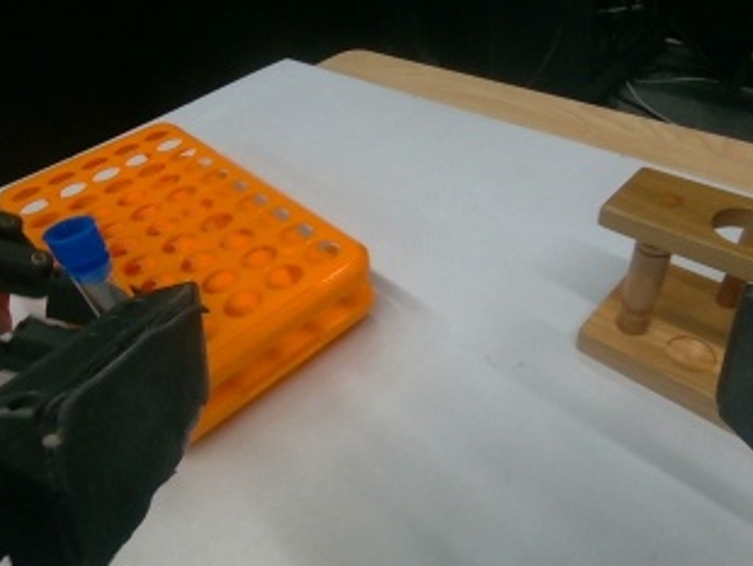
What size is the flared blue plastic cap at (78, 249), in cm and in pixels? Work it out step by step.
Physical span ≈ 2.1 cm
Opposite edges: (64, 222), (94, 280)
Apparent span = √((94 - 64)² + (280 - 222)²) = 65 px
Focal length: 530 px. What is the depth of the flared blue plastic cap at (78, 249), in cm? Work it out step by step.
Depth = focal length · physical span / apparent span = 530 · 2.1 / 65 = 17.1 cm
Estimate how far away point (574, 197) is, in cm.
34.3
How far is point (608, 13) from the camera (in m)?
1.576
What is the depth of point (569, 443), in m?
0.220
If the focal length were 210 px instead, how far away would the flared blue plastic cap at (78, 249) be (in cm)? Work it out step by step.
Depth = focal length · physical span / apparent span = 210 · 2.1 / 65 = 6.8 cm
